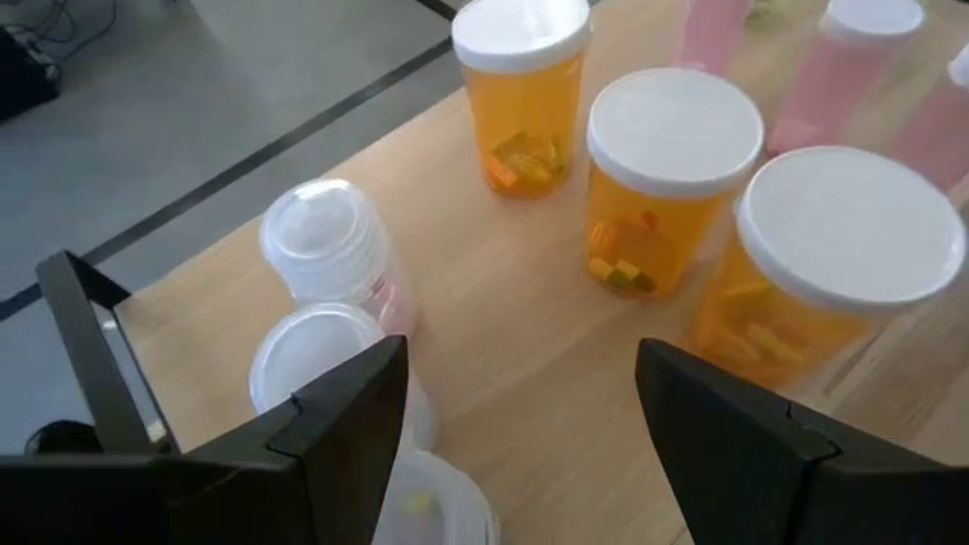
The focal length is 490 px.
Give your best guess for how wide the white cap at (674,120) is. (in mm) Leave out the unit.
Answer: 45
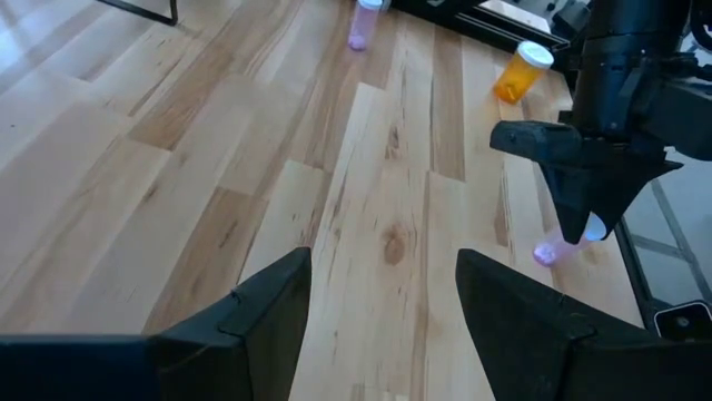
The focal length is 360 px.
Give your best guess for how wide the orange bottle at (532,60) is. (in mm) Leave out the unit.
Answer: 41
